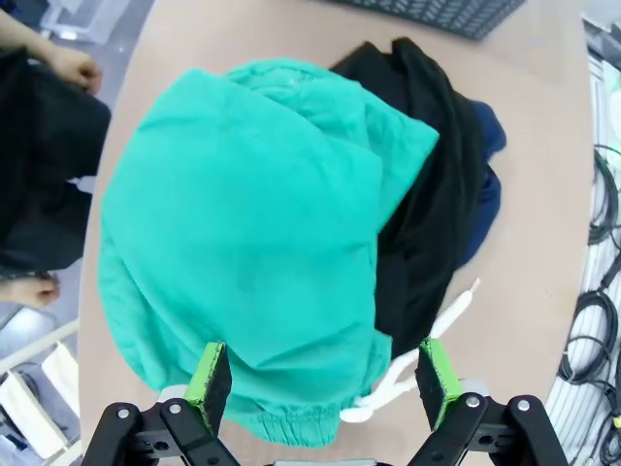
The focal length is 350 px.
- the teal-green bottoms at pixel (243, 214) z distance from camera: 0.187 m
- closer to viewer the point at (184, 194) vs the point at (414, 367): the point at (184, 194)
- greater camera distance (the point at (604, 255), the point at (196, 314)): the point at (604, 255)
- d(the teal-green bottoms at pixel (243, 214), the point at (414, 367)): 0.265 m
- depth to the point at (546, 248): 0.351 m
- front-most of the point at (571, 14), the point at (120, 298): the point at (120, 298)
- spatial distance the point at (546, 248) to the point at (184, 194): 0.386 m
